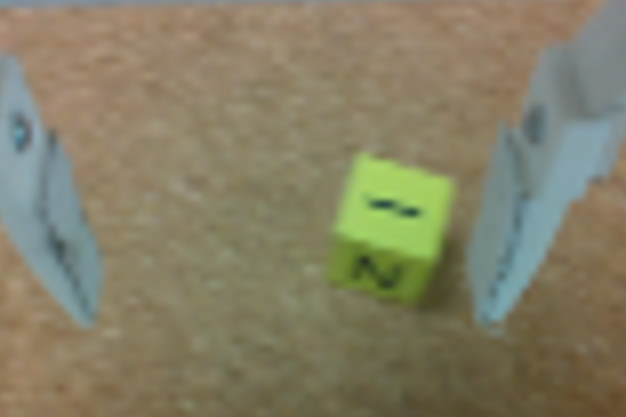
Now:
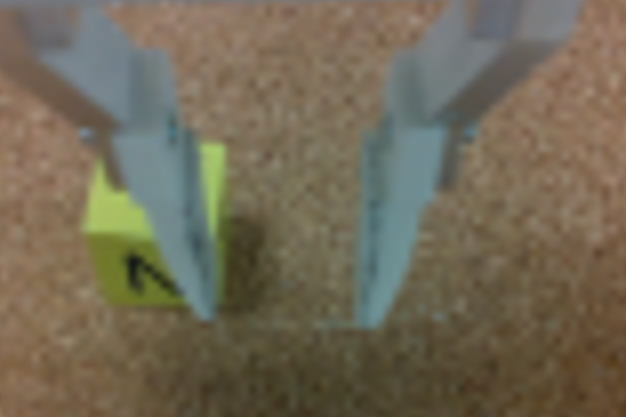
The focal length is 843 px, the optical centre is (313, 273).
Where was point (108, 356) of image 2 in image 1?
[322, 324]
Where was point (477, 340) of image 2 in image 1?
[608, 375]
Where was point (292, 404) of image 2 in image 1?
[456, 393]
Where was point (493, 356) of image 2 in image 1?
[619, 391]
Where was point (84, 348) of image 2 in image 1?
[305, 313]
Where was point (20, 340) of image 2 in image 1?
[259, 296]
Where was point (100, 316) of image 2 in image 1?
[320, 290]
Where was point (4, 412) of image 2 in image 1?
[243, 350]
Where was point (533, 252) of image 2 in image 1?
out of view
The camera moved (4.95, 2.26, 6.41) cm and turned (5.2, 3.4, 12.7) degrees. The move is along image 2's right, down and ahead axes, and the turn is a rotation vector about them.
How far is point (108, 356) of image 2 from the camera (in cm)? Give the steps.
Match in image 1: (322, 324)
Lens distortion: small
Without the rotation = (322, 324) rotated by (-5.2, -3.4, -12.7) degrees = (292, 403)
Disparity in x = 292 - 108 = 184 px
Pixels from centre = 292 - 313 = -21 px
Depth = (focal length * move right - pixels from centre * move ahead) / disparity = (843 * 4.95 - (-21) * 6.41) / 184 = (4172.85 - (-134.61)) / 184 = 4307.46 / 184 = 23.4 cm
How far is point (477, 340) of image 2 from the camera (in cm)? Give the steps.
Match in image 1: (608, 375)
Lens distortion: small
Without the rotation = (608, 375) rotated by (-5.2, -3.4, -12.7) degrees = (580, 388)
Disparity in x = 580 - 477 = 103 px
Pixels from centre = 580 - 313 = 267 px
Depth = (focal length * move right - pixels from centre * move ahead) / disparity = (843 * 4.95 - 267 * 6.41) / 103 = (4172.85 - 1711.47) / 103 = 2461.38 / 103 = 23.9 cm
